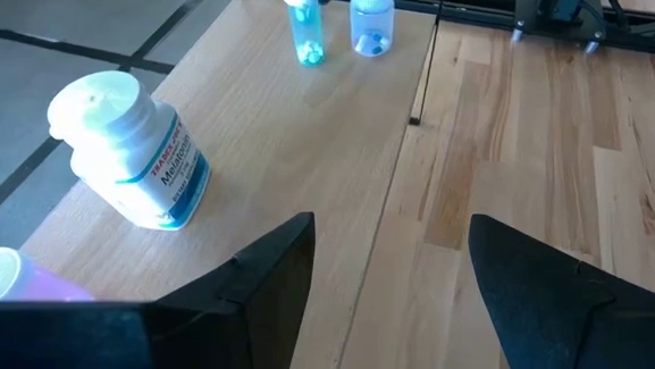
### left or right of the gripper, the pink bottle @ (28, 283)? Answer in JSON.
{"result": "left"}

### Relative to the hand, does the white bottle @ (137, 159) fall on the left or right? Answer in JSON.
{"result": "left"}

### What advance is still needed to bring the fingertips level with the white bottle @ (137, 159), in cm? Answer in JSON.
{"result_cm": 6.6}

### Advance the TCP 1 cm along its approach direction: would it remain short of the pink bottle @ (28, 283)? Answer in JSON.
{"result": true}

